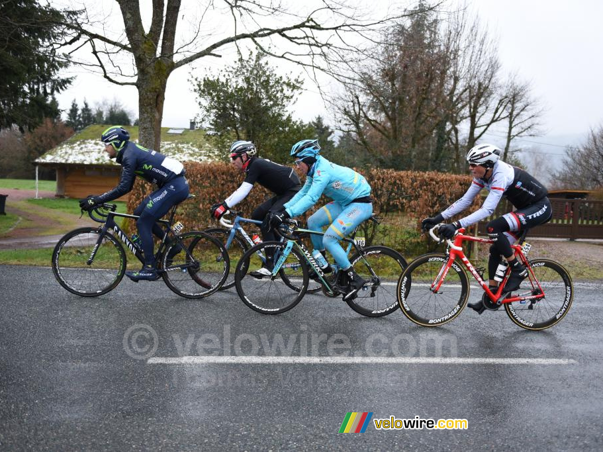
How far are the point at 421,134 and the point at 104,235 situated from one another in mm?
26597

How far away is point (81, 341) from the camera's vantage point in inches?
192

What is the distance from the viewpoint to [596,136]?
3838 cm

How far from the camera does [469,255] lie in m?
11.5

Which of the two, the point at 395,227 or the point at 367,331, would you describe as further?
the point at 395,227

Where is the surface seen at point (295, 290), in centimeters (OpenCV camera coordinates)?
(-8, 80, 652)

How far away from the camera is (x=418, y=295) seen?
19.1 ft

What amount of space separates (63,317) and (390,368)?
3.55 metres

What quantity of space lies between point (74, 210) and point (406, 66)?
21507 mm

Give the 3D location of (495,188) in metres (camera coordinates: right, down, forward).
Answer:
(2.04, -0.39, 5.52)

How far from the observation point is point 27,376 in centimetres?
405

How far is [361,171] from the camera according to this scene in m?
10.8

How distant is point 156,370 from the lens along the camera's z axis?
167 inches

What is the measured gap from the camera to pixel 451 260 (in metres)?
5.73

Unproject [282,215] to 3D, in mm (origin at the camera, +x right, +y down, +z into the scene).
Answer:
(-214, -118, 5767)

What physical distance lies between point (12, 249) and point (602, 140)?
126 ft

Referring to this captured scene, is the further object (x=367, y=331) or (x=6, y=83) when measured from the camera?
(x=6, y=83)

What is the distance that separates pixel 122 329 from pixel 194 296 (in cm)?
144

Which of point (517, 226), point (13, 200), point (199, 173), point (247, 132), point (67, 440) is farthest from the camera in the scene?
point (13, 200)

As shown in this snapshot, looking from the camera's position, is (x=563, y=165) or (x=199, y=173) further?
(x=563, y=165)

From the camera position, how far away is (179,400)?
3726mm

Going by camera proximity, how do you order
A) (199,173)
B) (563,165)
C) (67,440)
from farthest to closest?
(563,165), (199,173), (67,440)

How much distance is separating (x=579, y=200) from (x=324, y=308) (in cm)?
1557
